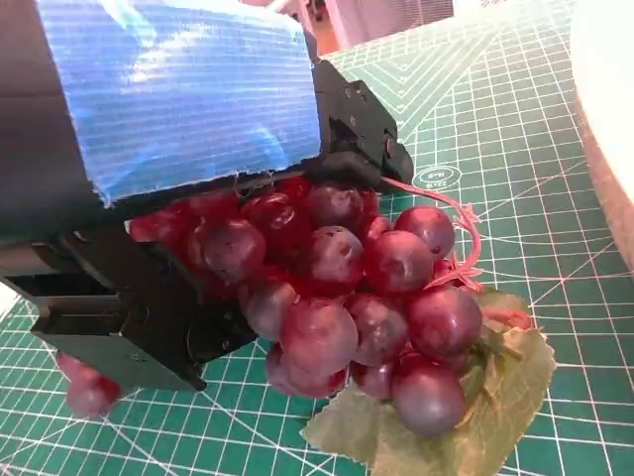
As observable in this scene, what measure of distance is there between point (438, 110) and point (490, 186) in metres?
0.075

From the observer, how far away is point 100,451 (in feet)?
0.445

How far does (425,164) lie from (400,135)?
3.2 cm

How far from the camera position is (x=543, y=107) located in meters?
0.186

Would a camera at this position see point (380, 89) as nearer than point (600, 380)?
No

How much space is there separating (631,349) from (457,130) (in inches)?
5.05

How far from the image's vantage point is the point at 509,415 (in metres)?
0.094

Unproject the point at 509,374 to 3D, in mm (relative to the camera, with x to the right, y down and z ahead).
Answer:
(49, 34, 97)

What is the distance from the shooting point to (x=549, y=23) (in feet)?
0.796

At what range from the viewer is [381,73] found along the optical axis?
0.902ft

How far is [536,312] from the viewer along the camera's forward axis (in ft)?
0.387

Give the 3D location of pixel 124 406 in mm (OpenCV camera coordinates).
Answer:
(-72, 63, 146)

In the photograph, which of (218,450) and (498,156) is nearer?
(218,450)

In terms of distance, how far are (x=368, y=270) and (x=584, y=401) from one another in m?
0.064

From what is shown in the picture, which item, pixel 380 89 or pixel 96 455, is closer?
pixel 96 455

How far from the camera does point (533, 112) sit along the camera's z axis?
186 millimetres

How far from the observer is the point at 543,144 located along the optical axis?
0.169m
